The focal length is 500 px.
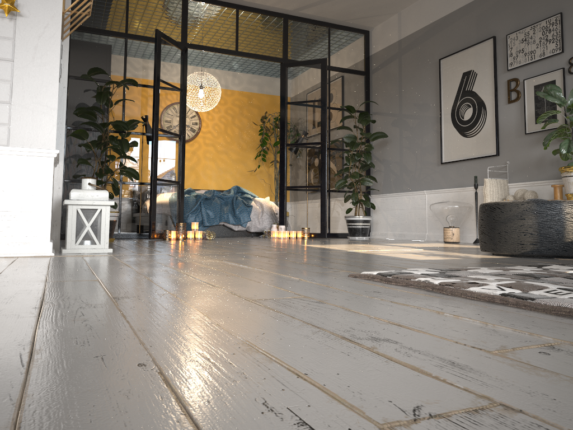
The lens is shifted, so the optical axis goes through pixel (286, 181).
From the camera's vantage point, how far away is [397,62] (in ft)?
21.6

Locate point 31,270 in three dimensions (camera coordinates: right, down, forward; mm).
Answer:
(-993, 349, 1929)

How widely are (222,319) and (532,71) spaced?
4593 mm

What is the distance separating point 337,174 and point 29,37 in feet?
14.1

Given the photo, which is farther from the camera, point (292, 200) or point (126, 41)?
point (292, 200)

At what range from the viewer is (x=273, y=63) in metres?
8.65

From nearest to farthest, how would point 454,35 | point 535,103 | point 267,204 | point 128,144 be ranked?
point 535,103
point 128,144
point 454,35
point 267,204

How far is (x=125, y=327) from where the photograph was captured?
0.90 m

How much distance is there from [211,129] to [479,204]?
513cm

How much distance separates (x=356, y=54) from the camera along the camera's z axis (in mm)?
7103

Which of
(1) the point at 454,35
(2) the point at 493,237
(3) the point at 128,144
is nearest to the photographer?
(2) the point at 493,237

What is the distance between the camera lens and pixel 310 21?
6804 millimetres

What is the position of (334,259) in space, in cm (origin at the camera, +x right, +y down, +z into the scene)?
(26, 42, 269)

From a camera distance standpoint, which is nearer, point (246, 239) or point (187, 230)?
point (246, 239)

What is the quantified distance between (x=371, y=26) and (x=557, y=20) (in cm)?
299

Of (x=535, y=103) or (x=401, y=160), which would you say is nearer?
(x=535, y=103)

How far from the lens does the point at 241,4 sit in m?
6.39

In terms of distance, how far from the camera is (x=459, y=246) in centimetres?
448

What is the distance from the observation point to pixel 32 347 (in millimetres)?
765

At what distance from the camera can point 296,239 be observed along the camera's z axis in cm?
606

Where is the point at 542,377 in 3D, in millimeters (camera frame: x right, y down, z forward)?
(324, 249, 627)

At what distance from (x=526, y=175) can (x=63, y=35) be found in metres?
4.09

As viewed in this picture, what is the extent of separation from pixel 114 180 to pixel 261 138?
176 inches
